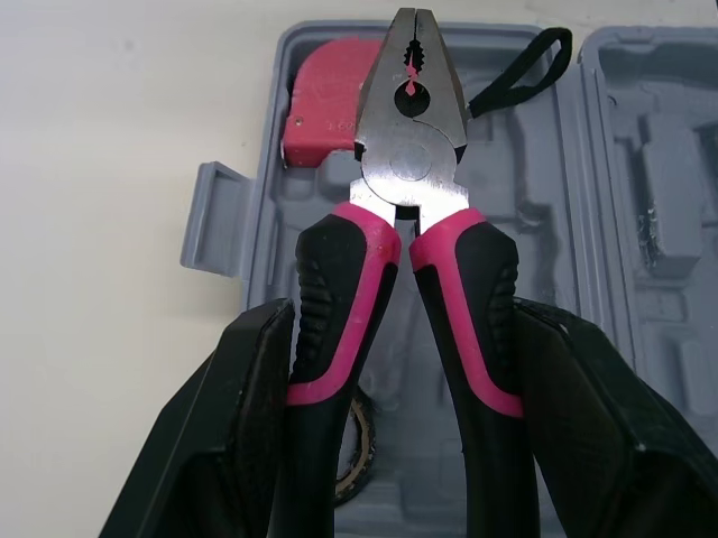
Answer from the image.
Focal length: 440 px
Q1. Guess how far the spot at pixel (490, 397) is from the lens.
A1. Along the camera's viewing axis, the spot at pixel (490, 397) is 0.082 metres out.

Q2. What's the camera's distance to the spot at pixel (303, 335)?
A2. The spot at pixel (303, 335) lies at roughly 0.089 metres from the camera.

Q3. Which has the larger distance to the camera, the spot at pixel (318, 342) or the spot at pixel (686, 155)?
A3. Of the spot at pixel (318, 342) and the spot at pixel (686, 155), the camera is farther from the spot at pixel (686, 155).

Q4. Looking at this photo, is the spot at pixel (322, 205) farther from the camera than the spot at pixel (622, 300)?
A4. yep

